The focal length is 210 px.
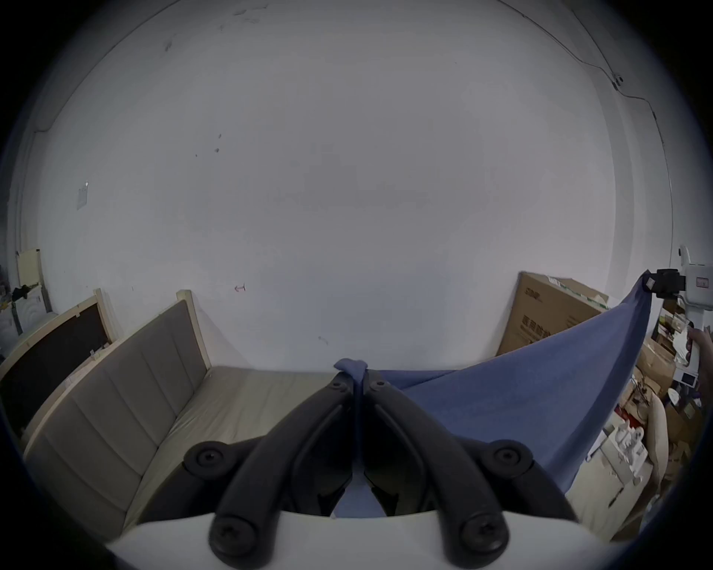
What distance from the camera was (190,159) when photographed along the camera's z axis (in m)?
0.570

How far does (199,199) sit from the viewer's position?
63.1 centimetres

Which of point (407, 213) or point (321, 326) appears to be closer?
point (407, 213)

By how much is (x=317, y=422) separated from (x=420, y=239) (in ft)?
2.496

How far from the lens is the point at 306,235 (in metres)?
0.716

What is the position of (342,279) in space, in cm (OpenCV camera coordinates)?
(-5.1, -2.3, 77.6)

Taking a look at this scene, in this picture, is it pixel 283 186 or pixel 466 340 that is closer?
pixel 283 186

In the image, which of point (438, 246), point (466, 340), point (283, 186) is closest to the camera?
point (283, 186)

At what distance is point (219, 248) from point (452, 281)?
940 mm

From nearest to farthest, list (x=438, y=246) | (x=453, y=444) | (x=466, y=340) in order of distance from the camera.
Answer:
(x=453, y=444) < (x=438, y=246) < (x=466, y=340)

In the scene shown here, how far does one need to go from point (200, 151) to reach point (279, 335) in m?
0.836

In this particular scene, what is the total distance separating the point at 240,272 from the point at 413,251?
2.181ft

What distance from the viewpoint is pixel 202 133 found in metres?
0.541

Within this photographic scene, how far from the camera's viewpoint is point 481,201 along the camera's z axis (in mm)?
712

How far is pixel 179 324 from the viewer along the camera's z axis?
643mm

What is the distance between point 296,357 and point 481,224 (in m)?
0.965

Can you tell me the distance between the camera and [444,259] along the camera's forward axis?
77.9 centimetres

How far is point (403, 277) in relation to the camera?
790mm

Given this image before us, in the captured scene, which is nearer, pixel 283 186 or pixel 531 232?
pixel 283 186

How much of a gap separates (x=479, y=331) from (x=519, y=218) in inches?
22.30

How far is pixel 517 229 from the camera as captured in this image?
756mm

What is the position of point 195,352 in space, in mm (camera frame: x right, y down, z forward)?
(-712, 295, 729)

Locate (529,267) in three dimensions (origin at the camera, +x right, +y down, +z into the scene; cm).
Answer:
(85.8, -9.2, 82.3)
